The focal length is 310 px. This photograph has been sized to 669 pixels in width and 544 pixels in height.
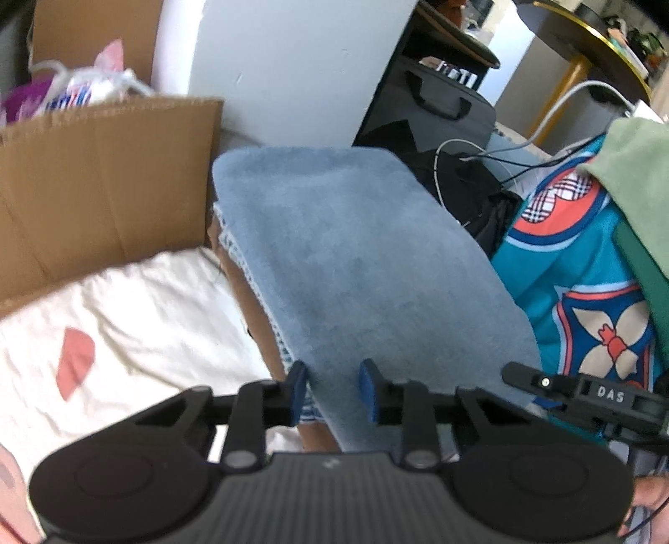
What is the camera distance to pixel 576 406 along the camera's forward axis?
0.489 ft

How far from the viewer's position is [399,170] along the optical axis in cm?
33.8

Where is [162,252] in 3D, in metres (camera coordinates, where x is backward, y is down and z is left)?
(-0.344, -0.048, 0.217)

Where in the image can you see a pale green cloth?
(636,176)

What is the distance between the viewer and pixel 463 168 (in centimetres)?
55.2

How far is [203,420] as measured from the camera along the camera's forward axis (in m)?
0.077

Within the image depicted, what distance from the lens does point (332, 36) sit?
24.8 cm

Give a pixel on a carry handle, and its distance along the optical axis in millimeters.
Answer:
(435,105), 555 millimeters

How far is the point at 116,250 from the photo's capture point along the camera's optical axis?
30.6 cm

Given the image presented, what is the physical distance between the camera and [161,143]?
23.3 cm

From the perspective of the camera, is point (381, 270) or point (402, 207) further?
point (402, 207)

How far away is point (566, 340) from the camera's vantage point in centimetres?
28.9

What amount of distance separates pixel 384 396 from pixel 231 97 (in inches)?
12.14

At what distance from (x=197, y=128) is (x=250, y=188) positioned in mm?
93

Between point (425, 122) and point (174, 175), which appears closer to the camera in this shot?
point (174, 175)

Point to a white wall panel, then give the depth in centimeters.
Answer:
(284,71), 26.2 centimeters

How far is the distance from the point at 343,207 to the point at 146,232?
236mm

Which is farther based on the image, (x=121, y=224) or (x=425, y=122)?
(x=425, y=122)

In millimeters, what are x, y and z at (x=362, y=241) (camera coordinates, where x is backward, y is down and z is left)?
(-240, -39, -22)

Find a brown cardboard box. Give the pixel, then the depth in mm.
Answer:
(96, 188), 230 mm

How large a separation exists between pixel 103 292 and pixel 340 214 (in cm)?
29.1
